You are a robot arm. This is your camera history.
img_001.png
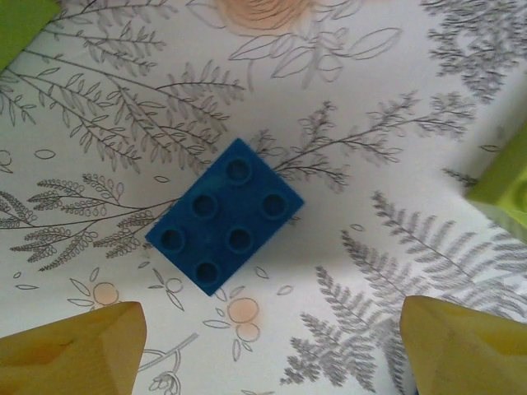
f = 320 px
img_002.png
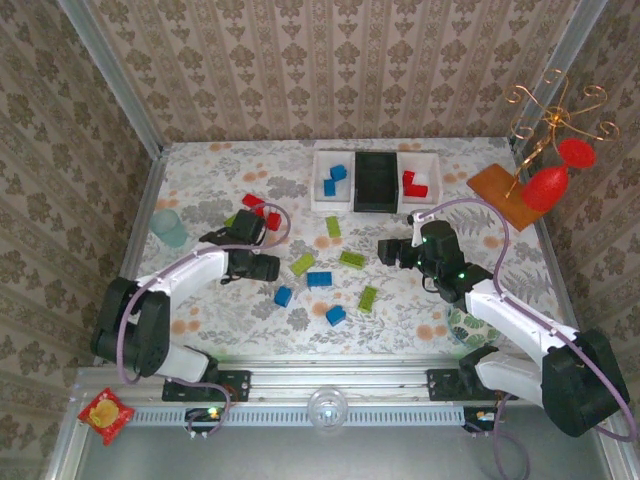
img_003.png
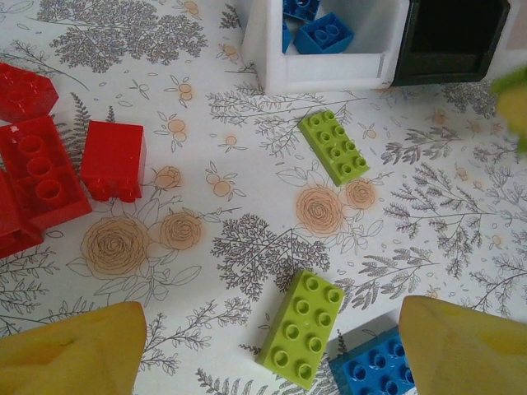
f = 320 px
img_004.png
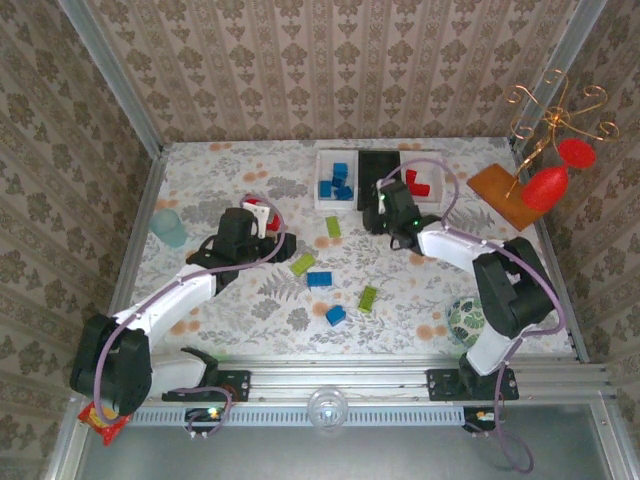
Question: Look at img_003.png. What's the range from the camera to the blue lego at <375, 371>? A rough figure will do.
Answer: Roughly 20 cm from the viewpoint.

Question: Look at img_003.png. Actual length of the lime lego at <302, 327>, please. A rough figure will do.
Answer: I make the lime lego at <302, 327> about 6 cm.

